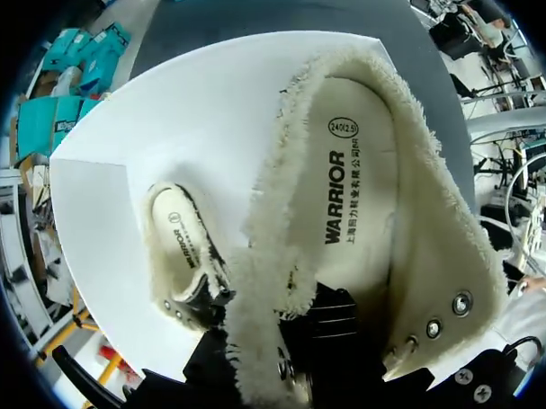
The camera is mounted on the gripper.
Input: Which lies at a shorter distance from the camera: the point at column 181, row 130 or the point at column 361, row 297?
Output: the point at column 361, row 297
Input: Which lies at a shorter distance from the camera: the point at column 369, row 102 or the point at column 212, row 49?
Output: the point at column 369, row 102
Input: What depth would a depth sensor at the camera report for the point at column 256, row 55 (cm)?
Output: 20.6 cm
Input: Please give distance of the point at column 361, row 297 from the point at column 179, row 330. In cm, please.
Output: 28.1 cm
